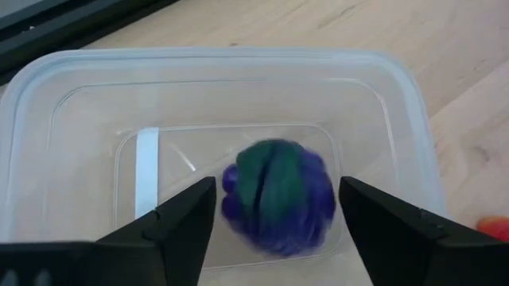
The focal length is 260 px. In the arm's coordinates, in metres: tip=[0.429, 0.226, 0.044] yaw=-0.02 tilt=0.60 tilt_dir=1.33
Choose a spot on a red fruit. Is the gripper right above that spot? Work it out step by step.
Red fruit: at (491, 225)
Where the gripper would land: (280, 190)
Offset right in the image ≈ 0.141 m
Offset up in the image ≈ -0.019 m
Image right, in the arm's axes = (cos(yaw), sin(yaw)) = (cos(-0.02), sin(-0.02)) = (1.000, -0.020)
Image up, in the arm's axes = (-sin(yaw), cos(yaw)) = (0.020, 1.000)
Move = offset right * image right + offset up * image up = 0.141 * (1.000, -0.020) + (-0.019) * (0.020, 1.000) = (0.141, -0.022) m
Goal = tip + move = (0.429, 0.226) + (0.141, -0.022) = (0.570, 0.204) m
Length of the move = sqrt(0.141^2 + (-0.022)^2) = 0.143 m
Lined up (within 0.02 m)? 0.143 >= 0.02, so no
